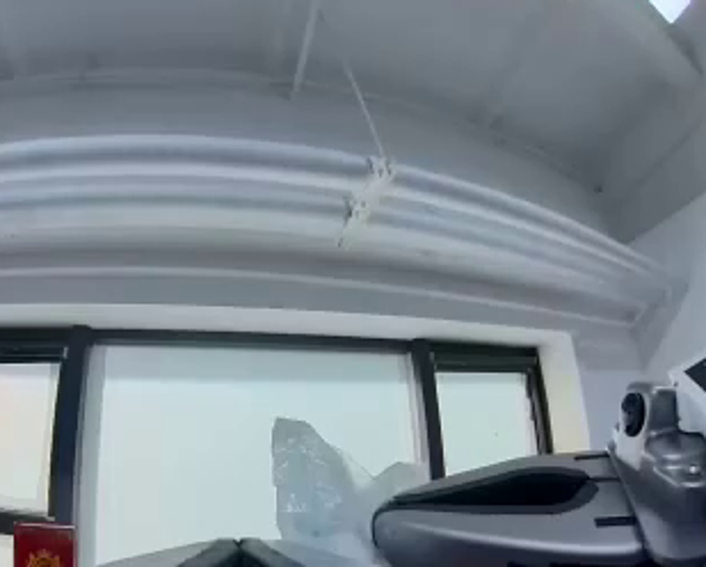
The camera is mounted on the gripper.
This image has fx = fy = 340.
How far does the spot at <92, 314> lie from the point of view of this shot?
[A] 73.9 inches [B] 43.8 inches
B
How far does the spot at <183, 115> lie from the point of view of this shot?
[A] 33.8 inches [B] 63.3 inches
B
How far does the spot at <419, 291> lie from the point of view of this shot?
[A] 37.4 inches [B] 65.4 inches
B
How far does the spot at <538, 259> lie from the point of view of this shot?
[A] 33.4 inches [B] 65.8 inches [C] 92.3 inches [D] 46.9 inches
B
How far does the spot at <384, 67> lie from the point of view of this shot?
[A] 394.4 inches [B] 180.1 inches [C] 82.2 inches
C
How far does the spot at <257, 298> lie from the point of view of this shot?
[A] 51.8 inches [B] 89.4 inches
A
